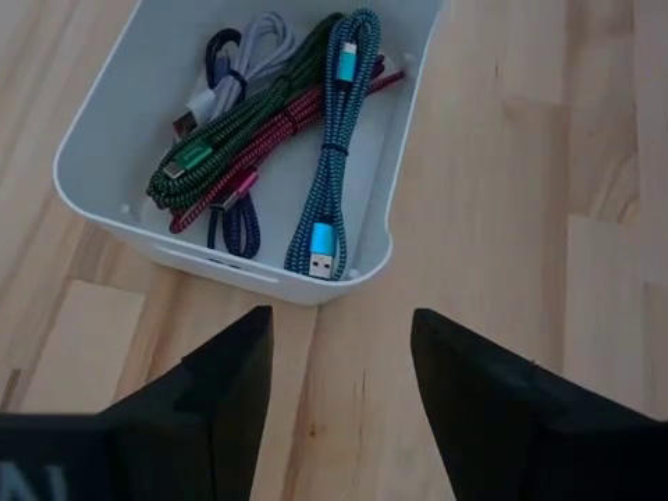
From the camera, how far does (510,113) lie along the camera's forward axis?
303mm

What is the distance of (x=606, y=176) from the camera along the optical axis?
0.975 feet

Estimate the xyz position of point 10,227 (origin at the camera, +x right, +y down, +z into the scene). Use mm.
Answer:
(-178, -13, 236)

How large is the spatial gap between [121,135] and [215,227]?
0.065 metres

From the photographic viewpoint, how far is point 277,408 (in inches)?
8.92

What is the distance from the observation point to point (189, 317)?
0.769 feet

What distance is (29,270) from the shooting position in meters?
0.231

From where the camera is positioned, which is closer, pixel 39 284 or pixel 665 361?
pixel 39 284

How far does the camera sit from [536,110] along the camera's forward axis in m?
0.307

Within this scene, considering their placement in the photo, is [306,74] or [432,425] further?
[306,74]

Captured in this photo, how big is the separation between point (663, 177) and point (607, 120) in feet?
0.167

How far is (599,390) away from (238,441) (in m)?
0.246

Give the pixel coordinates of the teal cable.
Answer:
(330, 155)

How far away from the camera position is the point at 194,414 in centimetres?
5.8

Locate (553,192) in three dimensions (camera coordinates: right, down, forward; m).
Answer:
(0.136, -0.036, 0.288)

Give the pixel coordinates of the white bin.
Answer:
(113,117)

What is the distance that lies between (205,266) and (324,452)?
0.110 m

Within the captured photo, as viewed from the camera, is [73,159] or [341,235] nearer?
[73,159]

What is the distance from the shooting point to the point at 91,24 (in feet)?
0.935
